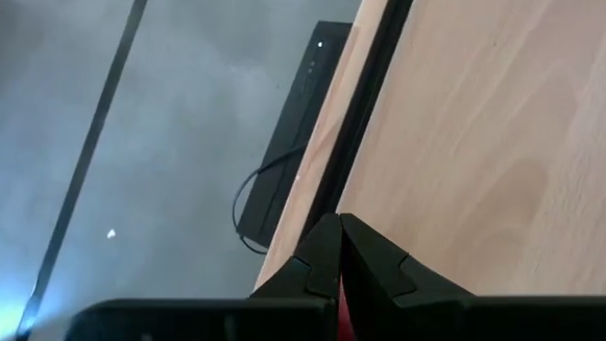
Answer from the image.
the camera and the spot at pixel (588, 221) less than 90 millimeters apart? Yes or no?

No

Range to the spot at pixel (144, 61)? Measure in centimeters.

141.5 centimeters, roughly.

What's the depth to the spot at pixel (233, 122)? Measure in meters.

Somewhere near 1.244 meters.

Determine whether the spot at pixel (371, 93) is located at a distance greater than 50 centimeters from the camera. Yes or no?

No

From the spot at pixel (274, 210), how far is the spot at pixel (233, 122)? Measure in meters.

roughly 0.688 meters

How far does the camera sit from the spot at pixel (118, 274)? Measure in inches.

54.1 inches or so.

